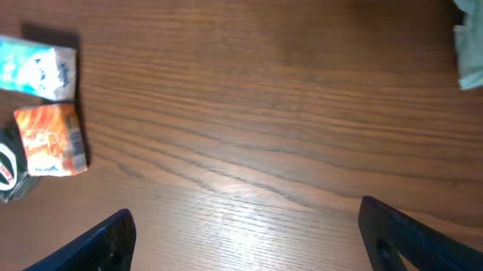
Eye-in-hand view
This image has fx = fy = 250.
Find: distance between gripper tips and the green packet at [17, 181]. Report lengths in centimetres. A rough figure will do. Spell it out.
Twenty-nine centimetres.
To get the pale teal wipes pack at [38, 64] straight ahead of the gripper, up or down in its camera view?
Up.
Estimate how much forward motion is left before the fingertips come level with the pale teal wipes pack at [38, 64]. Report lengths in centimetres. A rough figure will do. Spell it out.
Sixteen centimetres.
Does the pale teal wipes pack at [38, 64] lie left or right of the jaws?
Left.
